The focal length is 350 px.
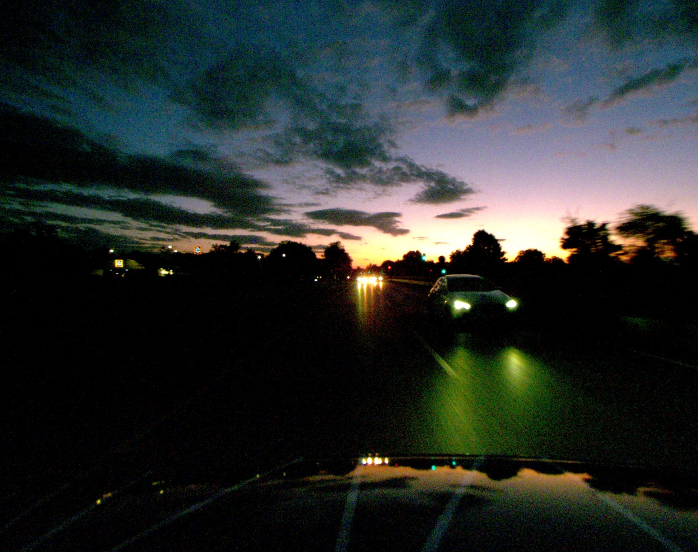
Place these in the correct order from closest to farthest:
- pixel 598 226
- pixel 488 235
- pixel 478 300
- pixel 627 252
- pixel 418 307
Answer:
pixel 478 300, pixel 418 307, pixel 627 252, pixel 598 226, pixel 488 235

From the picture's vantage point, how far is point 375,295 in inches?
1080

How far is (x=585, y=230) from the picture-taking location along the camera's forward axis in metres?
31.4

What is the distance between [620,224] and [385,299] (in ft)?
66.8

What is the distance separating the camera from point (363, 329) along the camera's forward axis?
10.6m

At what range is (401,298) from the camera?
2283cm

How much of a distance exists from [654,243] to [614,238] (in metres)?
5.42

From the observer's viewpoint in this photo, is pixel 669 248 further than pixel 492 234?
No

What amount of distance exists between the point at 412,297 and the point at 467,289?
10.2m

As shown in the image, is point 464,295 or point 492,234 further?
point 492,234

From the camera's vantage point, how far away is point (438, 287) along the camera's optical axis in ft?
41.3

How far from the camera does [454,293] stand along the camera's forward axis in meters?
11.6

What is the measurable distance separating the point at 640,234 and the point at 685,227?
2.44 meters

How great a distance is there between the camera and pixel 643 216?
25.2 m

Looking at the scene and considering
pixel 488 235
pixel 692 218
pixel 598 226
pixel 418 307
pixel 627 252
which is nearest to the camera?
pixel 418 307

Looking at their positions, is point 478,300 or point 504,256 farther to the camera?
point 504,256

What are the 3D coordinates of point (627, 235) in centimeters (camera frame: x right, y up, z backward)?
(2220, 305, -2592)

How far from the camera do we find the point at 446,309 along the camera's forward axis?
10.8 meters

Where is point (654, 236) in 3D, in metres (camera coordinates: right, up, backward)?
(23.29, 2.86, -24.70)

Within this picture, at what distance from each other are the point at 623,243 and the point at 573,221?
4.45 metres

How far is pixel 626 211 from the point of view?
26088 millimetres

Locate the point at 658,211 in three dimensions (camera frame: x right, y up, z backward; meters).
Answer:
(24.21, 4.86, -25.38)

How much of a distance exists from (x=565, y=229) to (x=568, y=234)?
3.38 ft
